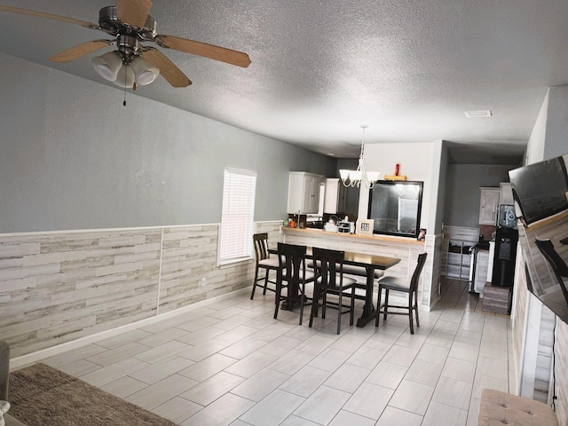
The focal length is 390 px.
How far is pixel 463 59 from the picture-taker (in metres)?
2.66

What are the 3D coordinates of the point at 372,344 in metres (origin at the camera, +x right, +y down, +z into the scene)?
(1.01, 1.51, 4.52)

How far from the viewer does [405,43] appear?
8.13 ft

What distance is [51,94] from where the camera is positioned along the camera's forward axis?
3.62 m

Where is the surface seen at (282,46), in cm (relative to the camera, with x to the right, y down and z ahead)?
(-1, -113, 268)

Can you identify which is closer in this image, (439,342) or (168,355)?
(168,355)

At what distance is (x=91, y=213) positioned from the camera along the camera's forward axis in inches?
159

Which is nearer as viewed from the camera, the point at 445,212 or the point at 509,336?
the point at 509,336

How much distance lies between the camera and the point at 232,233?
20.4 ft

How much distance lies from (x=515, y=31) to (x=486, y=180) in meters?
7.28

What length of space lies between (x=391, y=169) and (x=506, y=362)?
3.59 metres

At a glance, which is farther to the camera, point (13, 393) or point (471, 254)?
point (471, 254)

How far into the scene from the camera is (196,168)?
5367mm

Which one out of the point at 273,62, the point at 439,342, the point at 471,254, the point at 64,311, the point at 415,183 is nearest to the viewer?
the point at 273,62

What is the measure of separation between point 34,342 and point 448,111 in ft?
15.2

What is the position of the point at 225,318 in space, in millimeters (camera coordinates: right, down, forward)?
(-764, 1382, 5176)

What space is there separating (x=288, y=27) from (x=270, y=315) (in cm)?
394

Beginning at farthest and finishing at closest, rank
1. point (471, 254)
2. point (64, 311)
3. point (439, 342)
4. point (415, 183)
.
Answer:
1. point (471, 254)
2. point (415, 183)
3. point (439, 342)
4. point (64, 311)

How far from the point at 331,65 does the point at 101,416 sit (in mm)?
3044

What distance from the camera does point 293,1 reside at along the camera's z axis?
2039 mm

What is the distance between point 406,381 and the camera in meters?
3.64

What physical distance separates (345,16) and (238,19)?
0.64m

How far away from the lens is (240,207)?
634 centimetres
